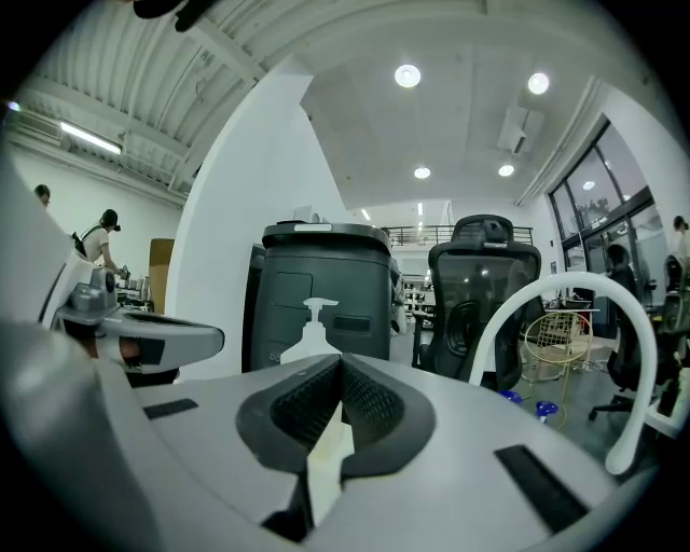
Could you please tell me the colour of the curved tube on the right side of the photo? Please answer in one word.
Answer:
White
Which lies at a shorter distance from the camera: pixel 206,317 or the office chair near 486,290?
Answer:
pixel 206,317
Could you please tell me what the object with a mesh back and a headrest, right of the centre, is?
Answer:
It is an office chair.
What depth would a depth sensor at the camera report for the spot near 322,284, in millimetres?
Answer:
542
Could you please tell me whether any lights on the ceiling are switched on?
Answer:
Yes, several are on.
